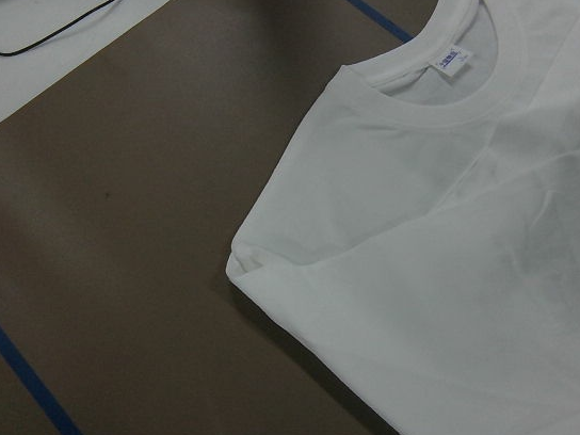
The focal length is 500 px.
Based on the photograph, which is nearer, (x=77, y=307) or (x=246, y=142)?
(x=77, y=307)

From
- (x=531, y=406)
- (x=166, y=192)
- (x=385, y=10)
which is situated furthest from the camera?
(x=385, y=10)

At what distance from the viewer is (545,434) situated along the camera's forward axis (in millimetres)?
308

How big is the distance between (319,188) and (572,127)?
20.8 cm

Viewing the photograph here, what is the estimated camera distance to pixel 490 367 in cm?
32.5

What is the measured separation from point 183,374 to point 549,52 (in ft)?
1.301

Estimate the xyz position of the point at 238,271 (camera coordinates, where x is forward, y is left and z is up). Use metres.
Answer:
(0.361, 0.037, -0.039)

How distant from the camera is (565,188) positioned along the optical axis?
0.371m

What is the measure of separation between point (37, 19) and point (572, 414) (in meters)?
0.661

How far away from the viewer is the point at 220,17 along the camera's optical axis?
450 mm

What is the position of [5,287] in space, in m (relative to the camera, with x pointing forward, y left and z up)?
(0.364, 0.206, -0.051)

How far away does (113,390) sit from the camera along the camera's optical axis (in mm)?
334

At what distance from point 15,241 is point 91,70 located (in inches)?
6.26

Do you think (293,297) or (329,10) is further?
(329,10)

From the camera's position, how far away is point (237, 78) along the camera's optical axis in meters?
0.426

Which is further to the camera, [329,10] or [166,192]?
[329,10]

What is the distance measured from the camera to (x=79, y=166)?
399 millimetres

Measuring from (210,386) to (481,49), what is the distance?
1.157 feet

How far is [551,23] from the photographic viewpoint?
43.6cm

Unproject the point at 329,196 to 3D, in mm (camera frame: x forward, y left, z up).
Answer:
(380, -31, 16)

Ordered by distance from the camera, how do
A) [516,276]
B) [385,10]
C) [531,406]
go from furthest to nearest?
[385,10] → [516,276] → [531,406]

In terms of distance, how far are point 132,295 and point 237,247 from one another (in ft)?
0.268

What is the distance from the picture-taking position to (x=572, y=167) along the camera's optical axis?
0.377 m
